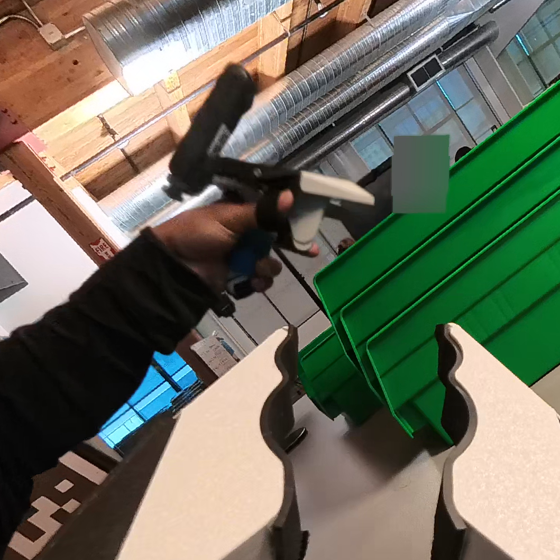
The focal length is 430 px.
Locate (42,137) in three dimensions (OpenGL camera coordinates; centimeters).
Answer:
(-145.8, 82.2, -342.6)

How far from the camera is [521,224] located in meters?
0.256

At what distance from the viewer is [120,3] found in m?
2.766

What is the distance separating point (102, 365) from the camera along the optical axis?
1.517 ft

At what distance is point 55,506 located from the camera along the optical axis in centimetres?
68.7

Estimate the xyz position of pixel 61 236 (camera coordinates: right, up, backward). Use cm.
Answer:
(-187.0, 26.8, -451.4)

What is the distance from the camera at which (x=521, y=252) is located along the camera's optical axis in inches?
10.07

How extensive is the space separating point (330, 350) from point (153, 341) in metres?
0.178

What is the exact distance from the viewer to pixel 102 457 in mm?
773

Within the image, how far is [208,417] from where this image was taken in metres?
0.093

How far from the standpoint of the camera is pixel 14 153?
128.88 inches

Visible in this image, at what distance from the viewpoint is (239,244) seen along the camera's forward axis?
437 millimetres

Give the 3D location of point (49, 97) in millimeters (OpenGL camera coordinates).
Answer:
(-1351, 1039, -3334)

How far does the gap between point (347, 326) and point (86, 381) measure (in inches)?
12.48
